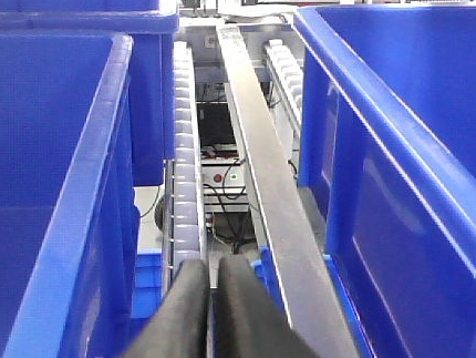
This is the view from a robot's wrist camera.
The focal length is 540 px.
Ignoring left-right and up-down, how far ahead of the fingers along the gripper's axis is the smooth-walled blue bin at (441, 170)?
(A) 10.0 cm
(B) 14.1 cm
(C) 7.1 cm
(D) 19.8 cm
(A) 10.0 cm
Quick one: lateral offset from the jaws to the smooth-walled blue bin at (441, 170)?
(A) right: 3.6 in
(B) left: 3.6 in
(A) right: 3.6 in
